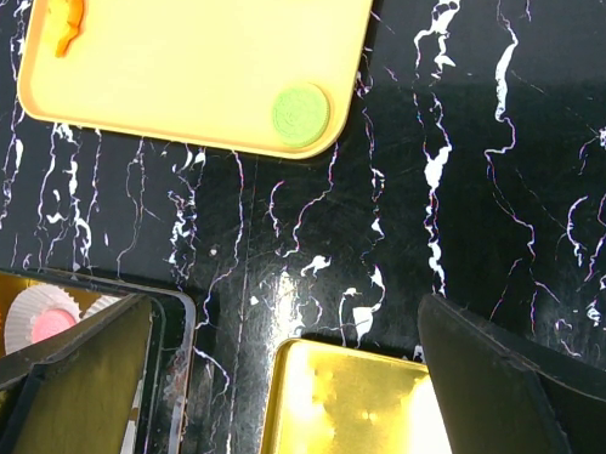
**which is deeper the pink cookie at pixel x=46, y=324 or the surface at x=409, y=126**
The pink cookie at pixel x=46, y=324

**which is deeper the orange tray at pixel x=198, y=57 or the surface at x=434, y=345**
The orange tray at pixel x=198, y=57

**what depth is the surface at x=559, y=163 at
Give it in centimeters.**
29 centimeters

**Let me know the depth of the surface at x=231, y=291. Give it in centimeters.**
35 centimeters

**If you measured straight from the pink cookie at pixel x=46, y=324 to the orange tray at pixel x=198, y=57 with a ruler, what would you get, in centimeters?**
25 centimeters

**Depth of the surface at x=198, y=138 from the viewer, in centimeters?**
37 centimeters

